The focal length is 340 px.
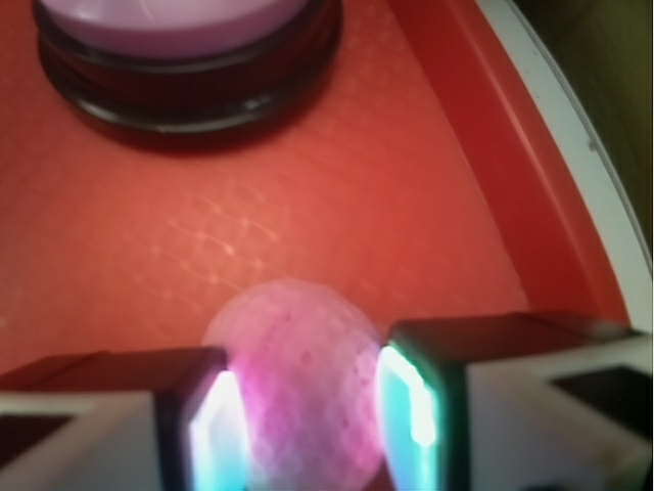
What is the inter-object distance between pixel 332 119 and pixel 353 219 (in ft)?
0.107

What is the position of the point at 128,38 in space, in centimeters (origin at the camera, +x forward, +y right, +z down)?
(6.8, -3.9, -4.6)

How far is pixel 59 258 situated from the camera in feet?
0.272

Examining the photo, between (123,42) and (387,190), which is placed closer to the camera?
(123,42)

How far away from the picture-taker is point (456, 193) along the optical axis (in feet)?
0.349

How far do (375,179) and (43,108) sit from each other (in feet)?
0.325

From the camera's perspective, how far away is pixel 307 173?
0.099 meters

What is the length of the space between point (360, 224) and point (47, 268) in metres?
0.085

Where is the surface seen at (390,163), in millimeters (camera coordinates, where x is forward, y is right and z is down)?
(105, 25, -27)

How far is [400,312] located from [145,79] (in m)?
0.088

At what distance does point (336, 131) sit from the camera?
4.07 inches

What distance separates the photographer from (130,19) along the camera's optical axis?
6.7 centimetres

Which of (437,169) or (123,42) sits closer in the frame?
(123,42)

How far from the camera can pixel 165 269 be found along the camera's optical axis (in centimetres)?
8.7

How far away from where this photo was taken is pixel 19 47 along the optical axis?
3.60 inches

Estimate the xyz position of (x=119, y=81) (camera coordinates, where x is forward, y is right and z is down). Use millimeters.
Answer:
(76, -45, -40)

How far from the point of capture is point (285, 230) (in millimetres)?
95

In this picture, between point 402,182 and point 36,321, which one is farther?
point 402,182

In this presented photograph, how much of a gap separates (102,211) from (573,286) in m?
0.131

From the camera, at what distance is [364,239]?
9.8cm
